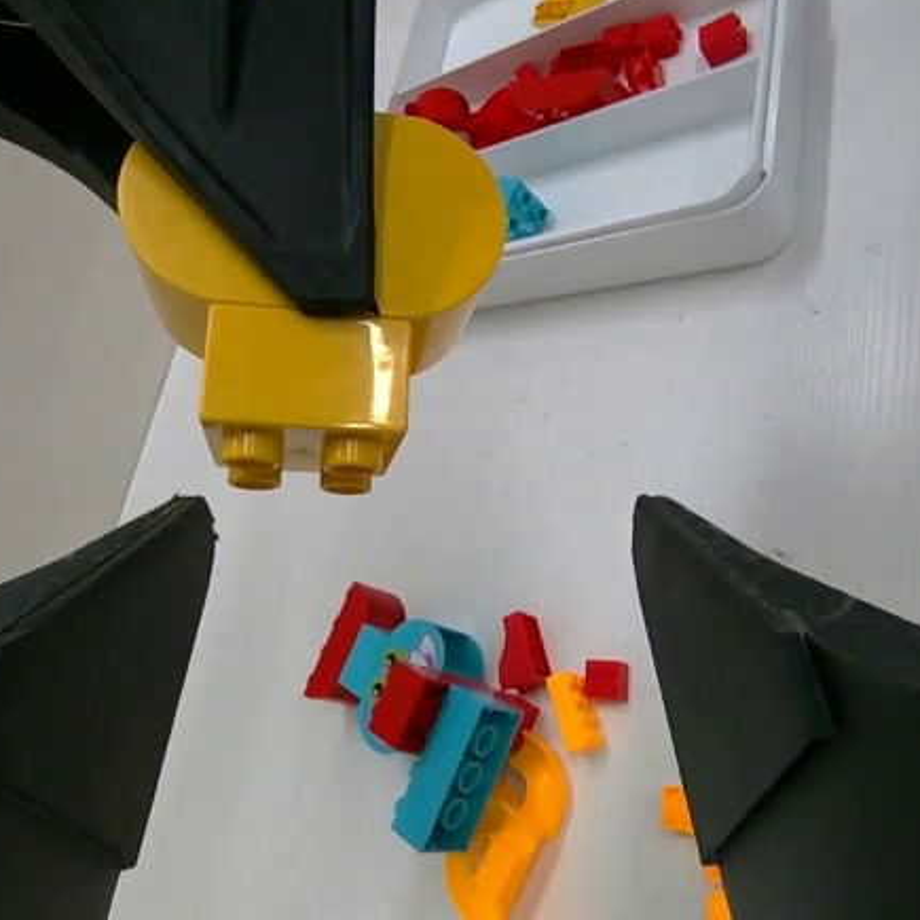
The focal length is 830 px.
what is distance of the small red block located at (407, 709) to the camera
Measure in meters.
0.336 meters
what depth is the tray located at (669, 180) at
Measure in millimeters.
428 millimeters
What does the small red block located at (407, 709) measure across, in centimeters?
2.4 centimeters
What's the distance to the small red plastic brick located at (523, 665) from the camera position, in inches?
14.5 inches
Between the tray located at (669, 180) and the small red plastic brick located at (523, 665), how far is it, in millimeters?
254 millimeters
